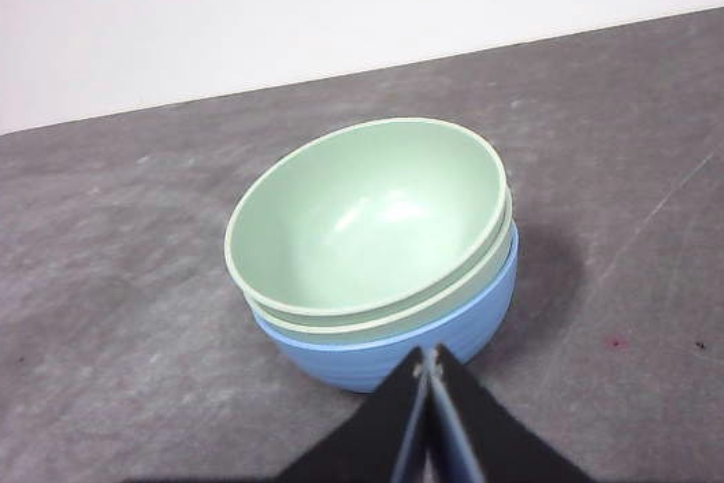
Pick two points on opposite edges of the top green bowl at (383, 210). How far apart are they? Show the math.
Actual size ≈ 12.8 cm
Edge pixels: (231, 276), (501, 165)
Apparent size = √((501 - 231)² + (276 - 165)²) = 292 px
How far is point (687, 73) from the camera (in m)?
0.543
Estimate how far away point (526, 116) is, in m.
0.550
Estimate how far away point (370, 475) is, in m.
0.080
